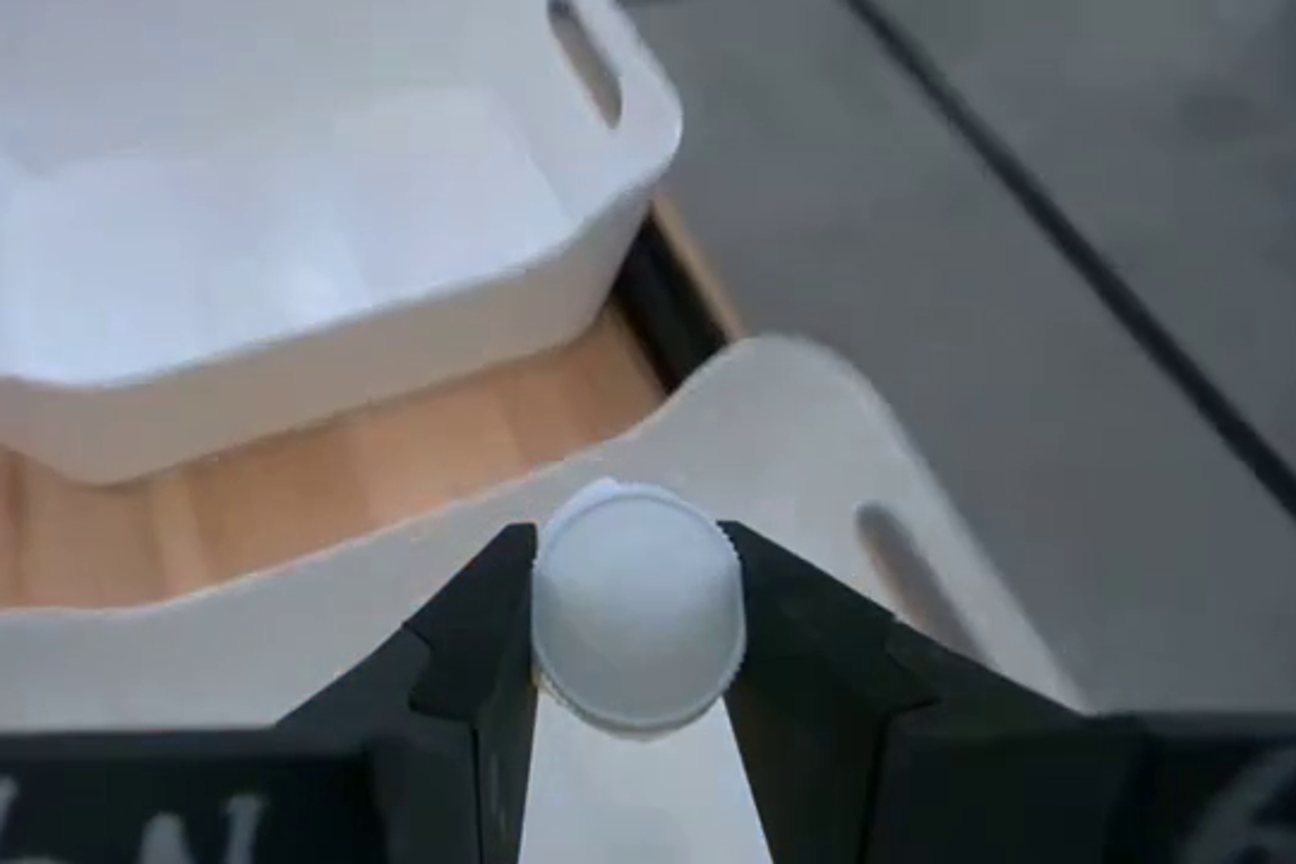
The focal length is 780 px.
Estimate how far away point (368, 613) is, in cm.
19.0
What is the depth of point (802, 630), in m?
0.07
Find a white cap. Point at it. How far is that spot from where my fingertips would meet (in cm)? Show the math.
Where the fingertips would meet: at (640, 566), depth ≈ 10.9 cm
White cap: at (637, 572), depth ≈ 9.2 cm
Ahead = object depth - fingertip depth = 9.2 - 10.9 = -1.7 cm
Right of the fingertips ≈ -0.2 cm
Down from the fingertips ≈ -0.2 cm
Straight-line distance = √(ahead² + right² + down²) = √((-1.7)² + (-0.2)² + (-0.2)²) = 1.7 cm
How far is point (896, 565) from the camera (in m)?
0.18
